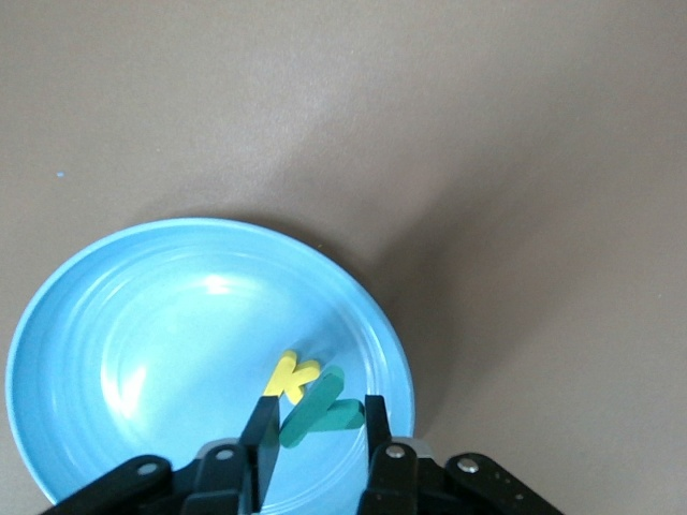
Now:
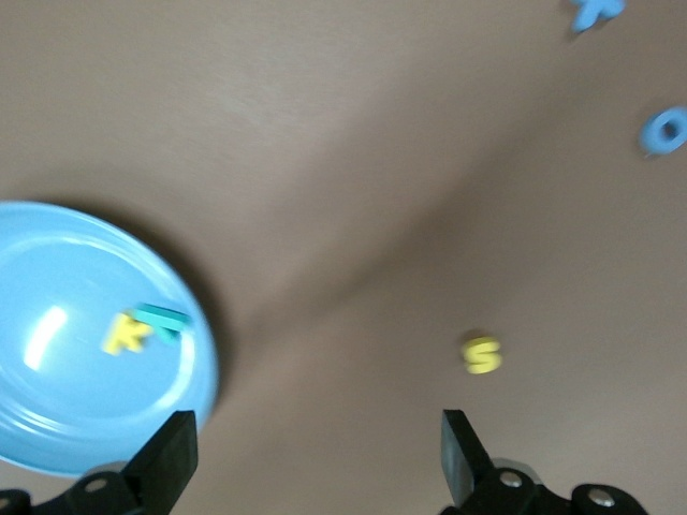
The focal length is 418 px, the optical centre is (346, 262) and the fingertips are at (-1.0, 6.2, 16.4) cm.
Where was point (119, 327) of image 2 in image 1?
[284, 376]
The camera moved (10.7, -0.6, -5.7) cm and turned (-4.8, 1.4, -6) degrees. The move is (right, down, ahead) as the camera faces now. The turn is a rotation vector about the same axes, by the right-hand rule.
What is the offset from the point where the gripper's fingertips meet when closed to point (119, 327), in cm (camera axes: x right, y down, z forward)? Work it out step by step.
Same point in image 1: (284, 376)
Lens distortion: small
Without the rotation = (284, 376) rotated by (4.8, -1.4, 6) degrees = (265, 332)
Shift in x = 265 - 119 = 146 px
Pixels from centre = 265 - 346 = -81 px
Depth = (focal length * move right - pixels from centre * move ahead) / shift = (418 * 10.7 - (-81) * (-5.7)) / 146 = (4472.6 - 461.7) / 146 = 4010.9 / 146 = 27.5 cm
Right of the camera ≈ -15.1 cm
Down from the camera ≈ 4.4 cm
Offset = (right, down, depth) - fingertips = (-15.1, 4.4, 27.5) - (-1.0, 6.2, 16.4) = (-14.1, -1.8, 11.1) cm
Would the fingertips close on that exact spot? no
